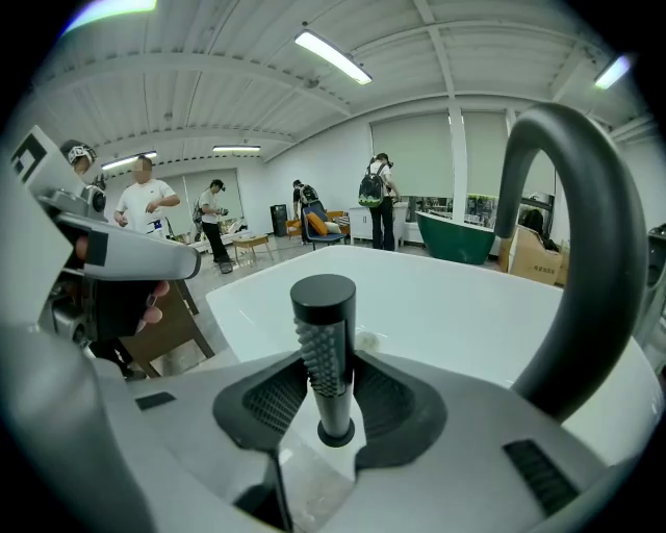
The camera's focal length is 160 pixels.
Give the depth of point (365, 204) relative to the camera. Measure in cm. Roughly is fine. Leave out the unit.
187
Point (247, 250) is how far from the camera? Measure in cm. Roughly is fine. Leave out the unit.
358
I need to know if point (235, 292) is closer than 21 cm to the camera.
No
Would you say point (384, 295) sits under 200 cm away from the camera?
Yes
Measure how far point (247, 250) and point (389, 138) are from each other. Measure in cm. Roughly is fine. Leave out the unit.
398
